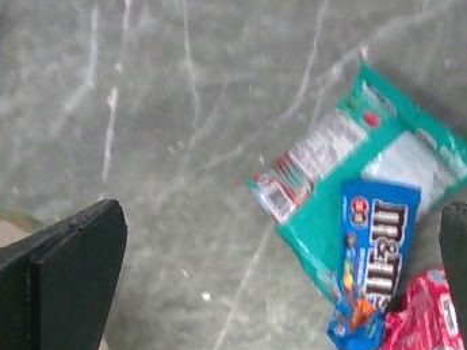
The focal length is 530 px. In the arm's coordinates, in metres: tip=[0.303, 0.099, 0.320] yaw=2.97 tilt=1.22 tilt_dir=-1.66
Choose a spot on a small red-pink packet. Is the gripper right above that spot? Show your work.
Small red-pink packet: at (423, 345)
Spot straight below the gripper: (380, 281)
Offset right in the image ≈ 0.028 m
Offset up in the image ≈ -0.046 m
Image right, in the arm's axes = (cos(yaw), sin(yaw)) = (cos(2.97), sin(2.97)) = (-0.985, 0.171)
Image up, in the arm's axes = (-sin(yaw), cos(yaw)) = (-0.171, -0.985)
Move = offset right × image right + offset up × image up = 0.028 × (-0.985, 0.171) + (-0.046) × (-0.171, -0.985) = (-0.020, 0.050) m
Goal = tip + move = (0.303, 0.099) + (-0.020, 0.050) = (0.283, 0.149) m
Length of the move = √((-0.020)² + 0.050²) = 0.054 m
Lined up (within 0.02 m)? 0.054 ≥ 0.02, so no
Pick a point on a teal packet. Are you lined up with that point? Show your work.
Teal packet: at (378, 135)
Spot straight below the gripper: (380, 281)
Offset right in the image ≈ 0.003 m
Offset up in the image ≈ 0.117 m
Image right, in the arm's axes = (cos(yaw), sin(yaw)) = (cos(2.97), sin(2.97)) = (-0.985, 0.171)
Image up, in the arm's axes = (-sin(yaw), cos(yaw)) = (-0.171, -0.985)
Move = offset right × image right + offset up × image up = 0.003 × (-0.985, 0.171) + 0.117 × (-0.171, -0.985) = (-0.023, -0.115) m
Goal = tip + move = (0.303, 0.099) + (-0.023, -0.115) = (0.280, -0.016) m
Length of the move = √((-0.023)² + (-0.115)²) = 0.117 m
Lined up (within 0.02 m)? 0.117 ≥ 0.02, so no
